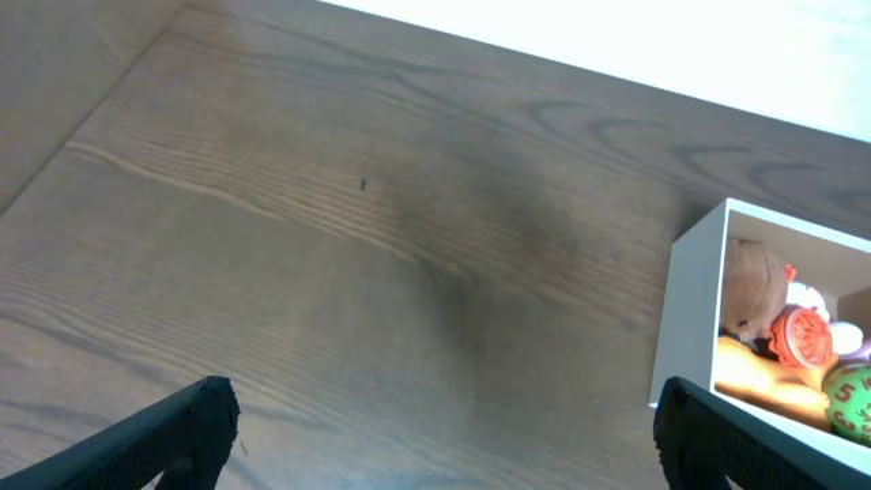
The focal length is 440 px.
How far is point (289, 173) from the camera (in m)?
0.52
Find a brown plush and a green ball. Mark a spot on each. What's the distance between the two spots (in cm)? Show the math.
Brown plush: pixel (754, 276), depth ≈ 38.9 cm
Green ball: pixel (848, 380), depth ≈ 36.2 cm
Offset across the image ≈ 10.2 cm
Depth offset = 38.9 - 36.2 = 2.7 cm
Total distance = √(offset across the image² + depth offset²) = √(10.2² + 2.7²) = 10.6 cm
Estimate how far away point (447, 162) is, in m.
0.54
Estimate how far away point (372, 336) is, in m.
0.44
